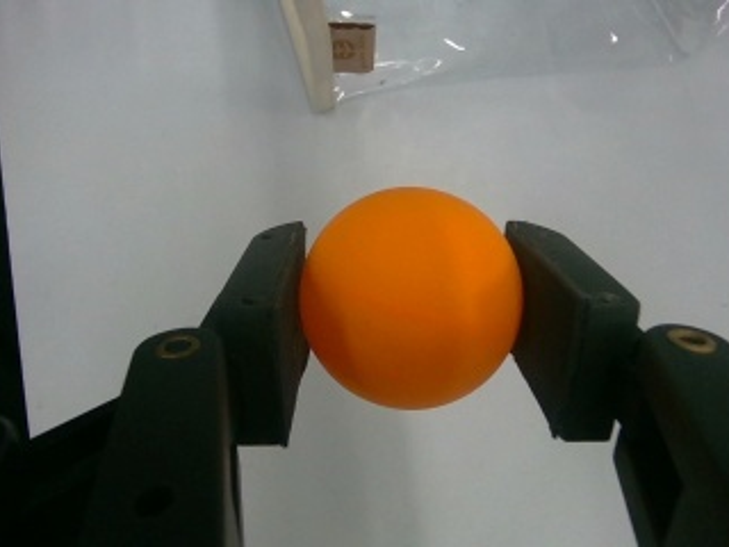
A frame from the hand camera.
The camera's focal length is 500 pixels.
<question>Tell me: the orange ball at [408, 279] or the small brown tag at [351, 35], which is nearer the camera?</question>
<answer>Going with the orange ball.</answer>
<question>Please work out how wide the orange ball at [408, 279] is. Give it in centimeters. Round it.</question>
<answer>Close to 4 cm.</answer>
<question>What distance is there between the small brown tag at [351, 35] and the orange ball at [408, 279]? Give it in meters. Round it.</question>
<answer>Straight line: 0.14 m.</answer>
